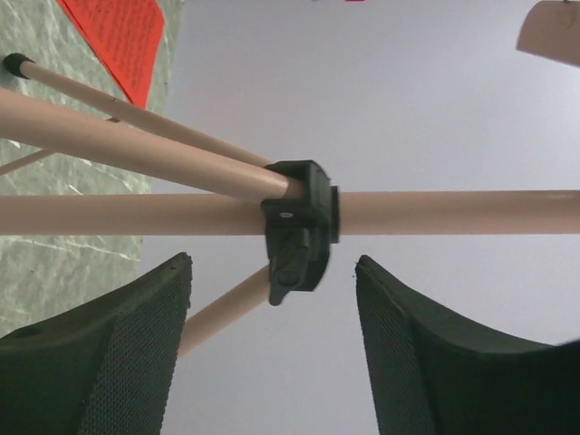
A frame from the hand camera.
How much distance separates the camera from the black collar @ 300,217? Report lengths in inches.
5.8 inches

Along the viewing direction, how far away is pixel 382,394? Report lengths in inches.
4.2 inches

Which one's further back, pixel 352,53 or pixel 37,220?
pixel 352,53

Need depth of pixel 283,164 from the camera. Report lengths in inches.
5.9 inches

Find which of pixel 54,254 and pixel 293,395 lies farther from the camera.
pixel 293,395

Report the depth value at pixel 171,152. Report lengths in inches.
4.9 inches

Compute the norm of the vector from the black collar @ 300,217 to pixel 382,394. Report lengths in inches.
2.6 inches

